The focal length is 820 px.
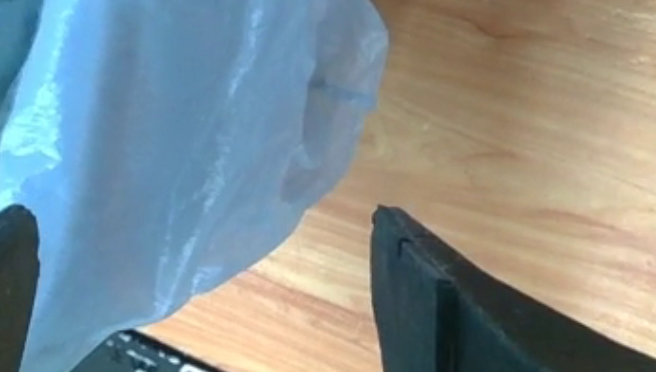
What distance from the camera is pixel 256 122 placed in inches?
9.31

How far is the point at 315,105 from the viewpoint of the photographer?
0.264 metres

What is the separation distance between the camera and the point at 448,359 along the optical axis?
9.7cm

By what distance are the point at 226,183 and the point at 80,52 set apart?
2.63 inches

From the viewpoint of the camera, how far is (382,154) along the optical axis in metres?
0.487

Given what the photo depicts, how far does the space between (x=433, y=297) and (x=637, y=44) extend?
382mm

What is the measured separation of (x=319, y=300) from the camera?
0.507 meters

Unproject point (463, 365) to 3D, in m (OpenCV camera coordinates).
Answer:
(0.014, 0.019, 0.092)

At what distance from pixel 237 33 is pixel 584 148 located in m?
0.287

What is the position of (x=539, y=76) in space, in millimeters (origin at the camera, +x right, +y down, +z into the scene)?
(114, -61, 458)

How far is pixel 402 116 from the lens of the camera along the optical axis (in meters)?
0.481

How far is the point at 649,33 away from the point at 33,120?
351 millimetres

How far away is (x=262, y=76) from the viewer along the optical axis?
0.230 metres

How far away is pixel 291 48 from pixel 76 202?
0.077 meters

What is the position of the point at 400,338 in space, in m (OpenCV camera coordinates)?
(0.010, 0.022, 0.125)

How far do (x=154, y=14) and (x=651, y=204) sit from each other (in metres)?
0.333

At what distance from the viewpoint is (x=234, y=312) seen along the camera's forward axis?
1.717 feet

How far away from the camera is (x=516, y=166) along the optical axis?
1.532ft

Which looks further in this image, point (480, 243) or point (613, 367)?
point (480, 243)
